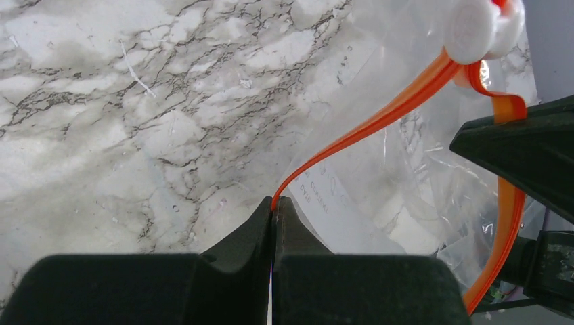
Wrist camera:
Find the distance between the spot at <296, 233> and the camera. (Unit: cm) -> 9.4 cm
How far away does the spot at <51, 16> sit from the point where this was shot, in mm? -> 183 mm
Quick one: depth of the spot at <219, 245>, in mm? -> 86 mm
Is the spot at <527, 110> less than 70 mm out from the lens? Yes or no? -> no
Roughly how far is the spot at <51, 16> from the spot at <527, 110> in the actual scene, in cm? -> 27.6 cm
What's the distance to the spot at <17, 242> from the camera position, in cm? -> 17.9 cm
